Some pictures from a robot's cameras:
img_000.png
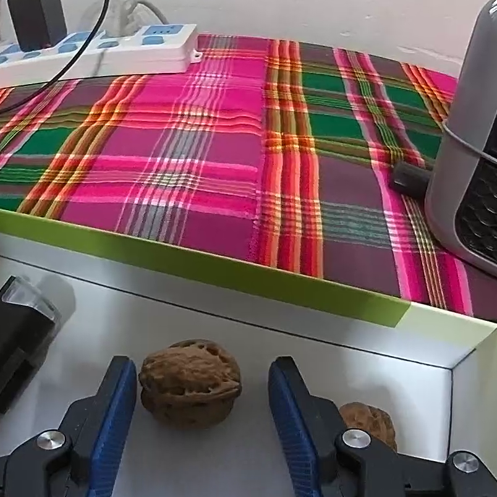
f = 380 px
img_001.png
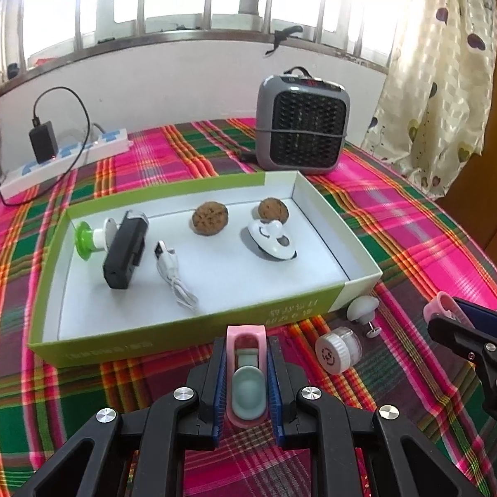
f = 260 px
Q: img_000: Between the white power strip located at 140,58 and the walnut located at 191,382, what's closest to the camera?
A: The walnut.
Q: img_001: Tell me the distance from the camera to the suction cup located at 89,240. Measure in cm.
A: Roughly 18.0 centimetres.
